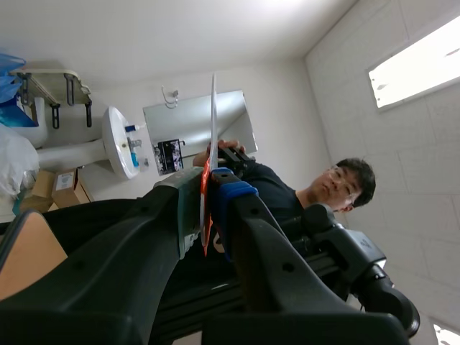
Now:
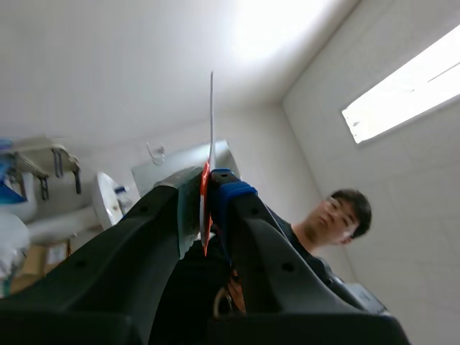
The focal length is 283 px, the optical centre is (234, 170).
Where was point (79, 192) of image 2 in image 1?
[89, 126]
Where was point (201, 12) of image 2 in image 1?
out of view
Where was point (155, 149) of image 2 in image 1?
[169, 92]
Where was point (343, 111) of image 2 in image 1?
[370, 72]
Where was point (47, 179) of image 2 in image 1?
[59, 108]
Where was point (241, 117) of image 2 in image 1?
[261, 69]
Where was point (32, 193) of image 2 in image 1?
[43, 119]
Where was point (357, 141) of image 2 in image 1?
[379, 106]
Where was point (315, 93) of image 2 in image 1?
[342, 50]
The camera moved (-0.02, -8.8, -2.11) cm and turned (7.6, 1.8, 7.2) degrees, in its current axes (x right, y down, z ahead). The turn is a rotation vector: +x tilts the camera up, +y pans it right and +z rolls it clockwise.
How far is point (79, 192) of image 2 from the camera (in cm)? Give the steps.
Same point in image 1: (89, 126)
Lens distortion: small
Corrected for the turn = (89, 126) rotated by (-7.6, -1.8, -7.2) degrees = (77, 183)
Disparity in y = 183 − 192 = -9 px, too small to triangulate
Estimated depth ≈ 222.7 cm
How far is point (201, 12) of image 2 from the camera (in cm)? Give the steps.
Same point in image 1: out of view, so can't triangulate
Estimated depth ≈ 122.7 cm
